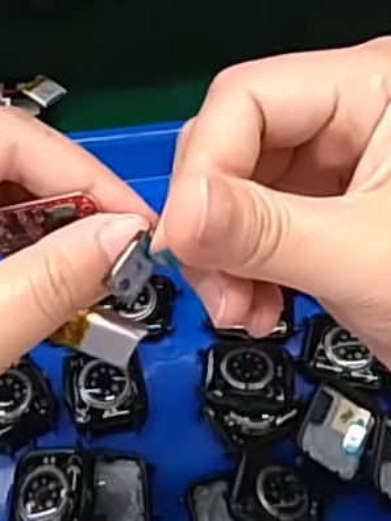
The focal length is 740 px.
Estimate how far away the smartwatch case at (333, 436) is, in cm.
33.6
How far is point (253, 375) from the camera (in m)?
0.339
